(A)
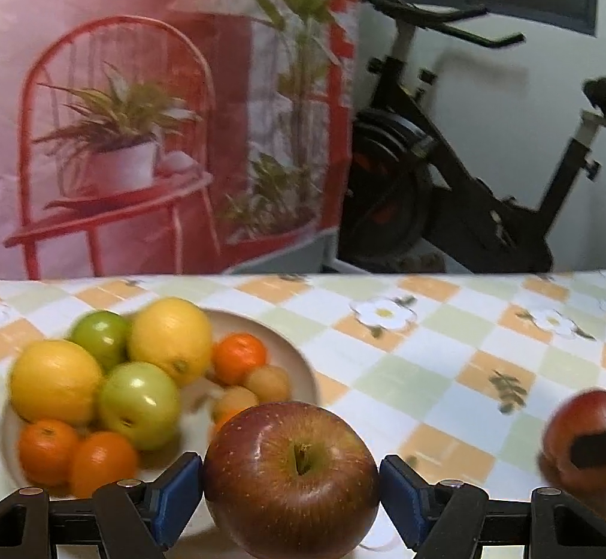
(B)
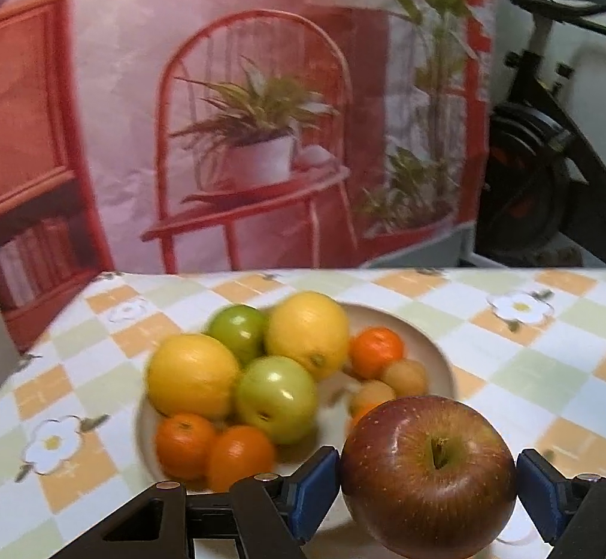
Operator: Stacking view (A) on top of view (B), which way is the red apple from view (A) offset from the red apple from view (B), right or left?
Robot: left
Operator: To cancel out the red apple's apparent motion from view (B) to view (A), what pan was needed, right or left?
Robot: left
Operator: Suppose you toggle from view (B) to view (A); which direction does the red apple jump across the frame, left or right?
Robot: left
